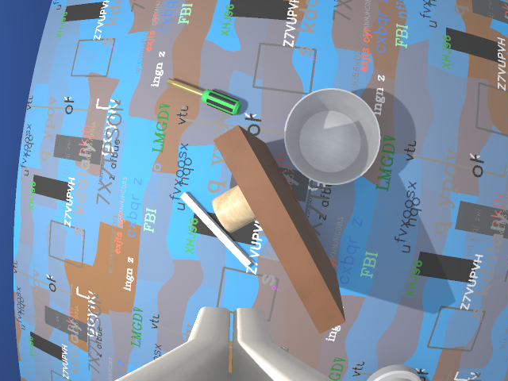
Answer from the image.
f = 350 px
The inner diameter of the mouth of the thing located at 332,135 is 10.3 centimetres.
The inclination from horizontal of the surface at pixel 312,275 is 0°.
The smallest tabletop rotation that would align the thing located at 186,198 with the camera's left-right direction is 45°.
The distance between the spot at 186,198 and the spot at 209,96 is 13.7 centimetres.
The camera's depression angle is 80°.
